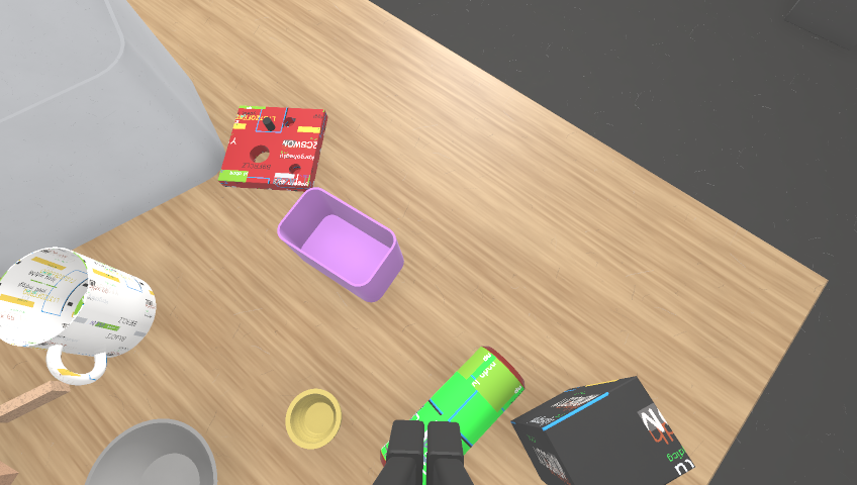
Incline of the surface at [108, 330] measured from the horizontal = 90 degrees
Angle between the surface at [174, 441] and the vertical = 48 degrees
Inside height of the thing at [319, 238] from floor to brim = 0.06 m
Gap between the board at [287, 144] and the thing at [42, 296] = 0.13 m
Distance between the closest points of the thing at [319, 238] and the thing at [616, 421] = 0.17 m
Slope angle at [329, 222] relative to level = 1 degree
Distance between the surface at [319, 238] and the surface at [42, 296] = 0.27 m
